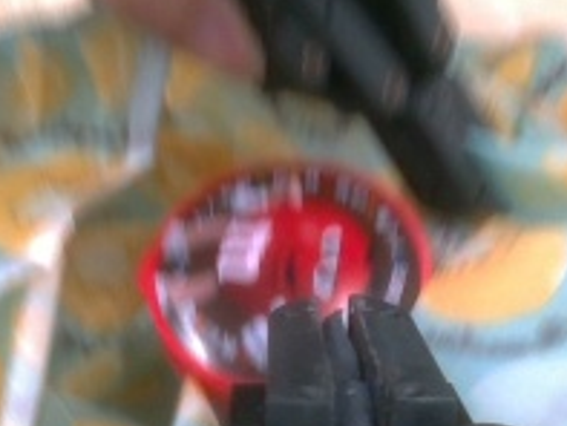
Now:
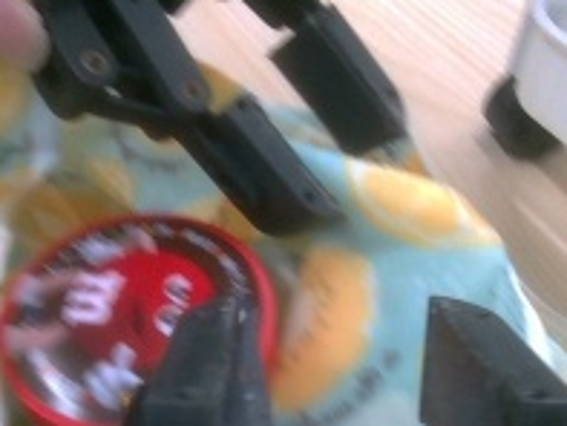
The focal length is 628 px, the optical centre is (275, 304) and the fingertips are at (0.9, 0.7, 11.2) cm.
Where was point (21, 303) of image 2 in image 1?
[168, 255]
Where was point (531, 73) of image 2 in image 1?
out of view
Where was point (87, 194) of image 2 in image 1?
[223, 136]
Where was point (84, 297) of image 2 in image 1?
[235, 249]
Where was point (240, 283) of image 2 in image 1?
[397, 237]
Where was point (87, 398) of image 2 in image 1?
[242, 355]
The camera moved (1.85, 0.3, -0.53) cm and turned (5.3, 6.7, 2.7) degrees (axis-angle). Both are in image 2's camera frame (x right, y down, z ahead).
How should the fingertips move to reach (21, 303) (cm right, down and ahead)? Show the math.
Match in image 1: (168, 255)
Lens distortion: small
Without the rotation = (168, 255) rotated by (-5.3, -6.7, -2.7) degrees = (90, 320)
Parallax in x = 90 - 21 = 69 px
Pixels from centre = 90 - 275 = -185 px
Depth = (focal length × move right - pixels from centre × move ahead) / parallax = (628 × 1.85 - (-185) × (-0.53)) / 69 = (1161.8 - 98.05) / 69 = 1063.75 / 69 = 15.4 cm
Right of the camera = (x - centre x) × depth / focal length = (21 - 275) × 15.4 / 628 = -6.2 cm
Down from the camera = (y - centre y) × depth / focal length = (303 - 304) × 15.4 / 628 = 0.0 cm
Offset = (right, down, depth) - fingertips = (-6.2, 0.0, 15.4) - (0.9, 0.7, 11.2) = (-7.1, -0.7, 4.2) cm
Would closing now pinch that exact spot? no
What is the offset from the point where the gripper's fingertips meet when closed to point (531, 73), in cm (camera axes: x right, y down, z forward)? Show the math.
Match in image 1: out of view, so can't triangulate
Estimated depth ≈ 23.7 cm
Right of the camera = (x - centre x) × depth / focal length = (531 - 275) × 23.7 / 628 = 9.7 cm
Down from the camera = (y - centre y) × depth / focal length = (73 - 304) × 23.7 / 628 = -8.7 cm
Offset = (right, down, depth) - fingertips = (9.7, -8.7, 23.7) - (0.9, 0.7, 11.2) = (8.8, -9.4, 12.5) cm
Would closing now pinch that exact spot? no
